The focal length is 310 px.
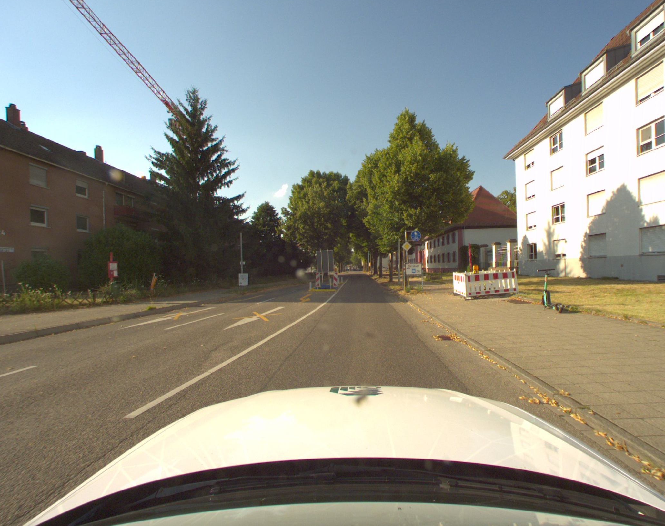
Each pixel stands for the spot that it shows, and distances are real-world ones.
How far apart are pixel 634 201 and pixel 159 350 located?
2315 cm

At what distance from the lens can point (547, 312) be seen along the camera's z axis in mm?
8736

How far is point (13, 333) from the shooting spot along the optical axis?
25.9ft

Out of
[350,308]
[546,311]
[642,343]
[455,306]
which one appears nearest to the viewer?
[642,343]

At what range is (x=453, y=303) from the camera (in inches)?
474

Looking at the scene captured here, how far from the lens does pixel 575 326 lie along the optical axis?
6.80 metres

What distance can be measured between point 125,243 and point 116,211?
749cm

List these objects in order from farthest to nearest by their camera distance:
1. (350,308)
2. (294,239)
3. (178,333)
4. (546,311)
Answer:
(294,239)
(350,308)
(546,311)
(178,333)

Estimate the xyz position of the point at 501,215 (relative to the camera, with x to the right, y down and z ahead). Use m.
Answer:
(25.99, -7.23, 46.51)

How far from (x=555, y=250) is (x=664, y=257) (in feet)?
28.9

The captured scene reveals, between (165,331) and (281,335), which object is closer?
(281,335)

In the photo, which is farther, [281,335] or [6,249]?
[6,249]

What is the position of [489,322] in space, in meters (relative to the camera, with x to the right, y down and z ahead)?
(4.11, 1.53, 7.90)

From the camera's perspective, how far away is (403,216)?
18.9 metres

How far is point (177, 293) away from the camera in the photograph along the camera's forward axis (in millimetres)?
20069

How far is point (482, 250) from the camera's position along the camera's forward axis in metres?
37.4

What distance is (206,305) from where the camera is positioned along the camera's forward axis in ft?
48.3

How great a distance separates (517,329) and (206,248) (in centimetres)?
2526

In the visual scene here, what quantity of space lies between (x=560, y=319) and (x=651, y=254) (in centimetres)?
1345

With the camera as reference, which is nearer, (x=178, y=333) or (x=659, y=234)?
(x=178, y=333)

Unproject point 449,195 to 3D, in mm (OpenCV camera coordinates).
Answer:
(6454, -3670, 16872)

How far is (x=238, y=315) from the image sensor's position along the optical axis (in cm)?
1061

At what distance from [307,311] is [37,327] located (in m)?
7.24
